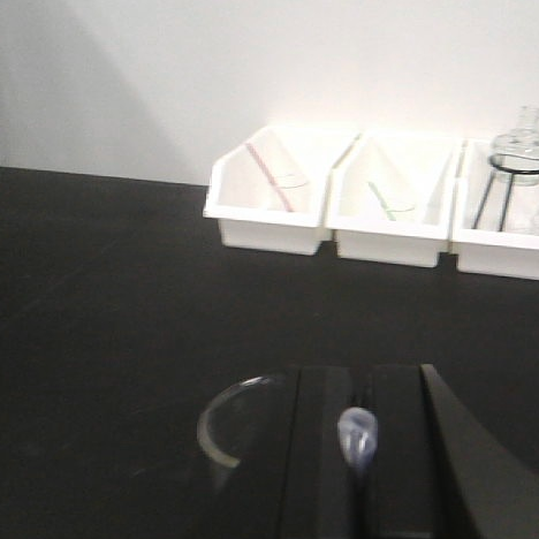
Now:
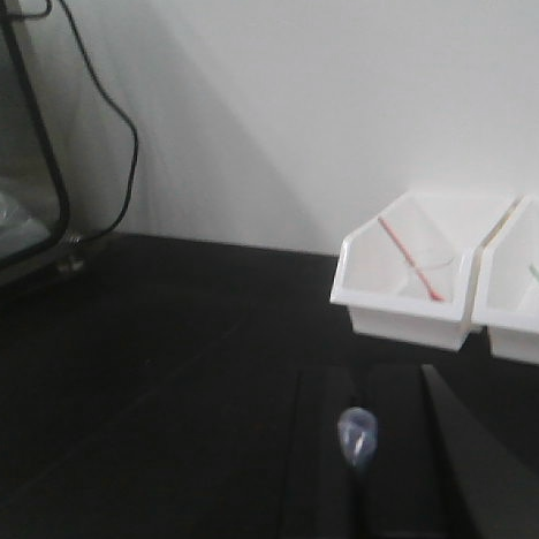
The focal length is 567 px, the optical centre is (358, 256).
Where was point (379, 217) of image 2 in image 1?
[246, 143]
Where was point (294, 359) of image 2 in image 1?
[174, 265]
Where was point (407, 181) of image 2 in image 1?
[265, 115]
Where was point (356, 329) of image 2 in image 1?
[226, 242]
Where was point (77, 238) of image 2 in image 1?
out of view
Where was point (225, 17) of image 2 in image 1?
out of view
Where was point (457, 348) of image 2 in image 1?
[312, 253]
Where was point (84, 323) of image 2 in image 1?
out of view
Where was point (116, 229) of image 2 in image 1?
out of view
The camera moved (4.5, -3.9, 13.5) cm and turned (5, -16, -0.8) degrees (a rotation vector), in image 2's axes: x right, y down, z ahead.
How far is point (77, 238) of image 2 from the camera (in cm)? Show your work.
Same point in image 1: out of view, so can't triangulate
Estimated depth ≈ 92.5 cm
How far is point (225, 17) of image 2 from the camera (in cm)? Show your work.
Same point in image 1: out of view, so can't triangulate
Estimated depth ≈ 81.1 cm
